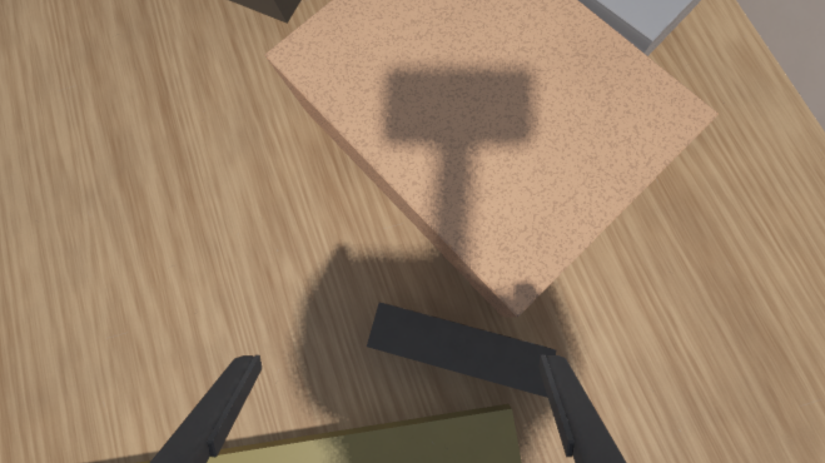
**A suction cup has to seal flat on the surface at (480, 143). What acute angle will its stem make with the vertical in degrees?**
0 degrees

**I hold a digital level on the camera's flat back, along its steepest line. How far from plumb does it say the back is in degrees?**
78 degrees

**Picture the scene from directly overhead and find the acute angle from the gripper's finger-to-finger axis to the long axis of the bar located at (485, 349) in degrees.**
15 degrees

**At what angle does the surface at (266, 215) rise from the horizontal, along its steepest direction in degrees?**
0 degrees

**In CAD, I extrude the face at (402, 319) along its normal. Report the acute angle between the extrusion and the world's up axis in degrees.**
0 degrees

